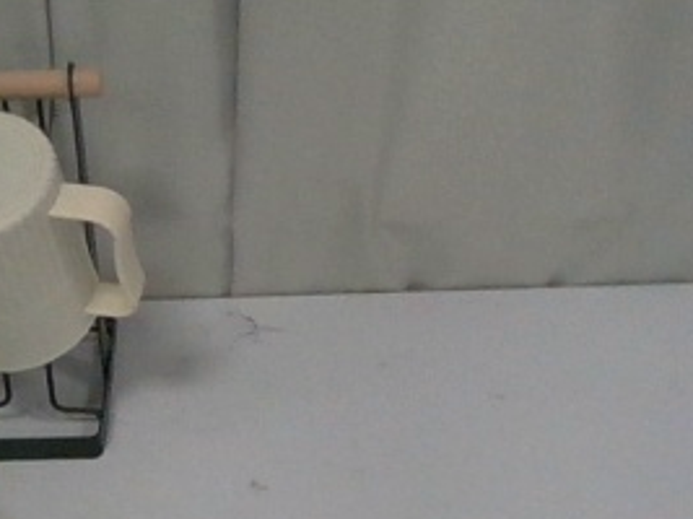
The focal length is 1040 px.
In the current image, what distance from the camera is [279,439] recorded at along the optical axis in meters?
0.521

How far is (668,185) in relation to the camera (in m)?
0.624

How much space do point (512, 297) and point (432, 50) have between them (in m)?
0.176

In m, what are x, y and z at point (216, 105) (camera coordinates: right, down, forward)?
(-0.070, -0.083, 0.555)

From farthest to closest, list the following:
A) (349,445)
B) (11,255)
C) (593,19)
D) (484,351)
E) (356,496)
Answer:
(484,351), (593,19), (349,445), (356,496), (11,255)

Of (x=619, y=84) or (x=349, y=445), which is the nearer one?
(x=349, y=445)

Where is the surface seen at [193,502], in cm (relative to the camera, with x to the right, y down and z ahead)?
(-7.2, 11.4, 47.8)

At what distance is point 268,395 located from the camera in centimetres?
55.3

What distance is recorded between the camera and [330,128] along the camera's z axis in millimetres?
570

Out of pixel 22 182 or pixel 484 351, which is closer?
pixel 22 182

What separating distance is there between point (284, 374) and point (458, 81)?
0.184 m

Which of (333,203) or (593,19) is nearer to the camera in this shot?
(593,19)

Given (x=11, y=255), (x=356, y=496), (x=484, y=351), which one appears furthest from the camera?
(x=484, y=351)

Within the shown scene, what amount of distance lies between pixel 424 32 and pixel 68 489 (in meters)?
0.293

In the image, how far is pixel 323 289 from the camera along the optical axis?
642 mm

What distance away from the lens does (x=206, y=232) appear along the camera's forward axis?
23.70 inches

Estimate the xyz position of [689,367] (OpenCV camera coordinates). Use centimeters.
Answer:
(18.7, 6.0, 59.6)

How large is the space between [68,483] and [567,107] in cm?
33.2

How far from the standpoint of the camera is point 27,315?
1.439 feet

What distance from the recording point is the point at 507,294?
658mm

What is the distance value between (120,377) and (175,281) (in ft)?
0.273

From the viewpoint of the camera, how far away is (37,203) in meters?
0.407

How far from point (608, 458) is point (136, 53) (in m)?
0.313
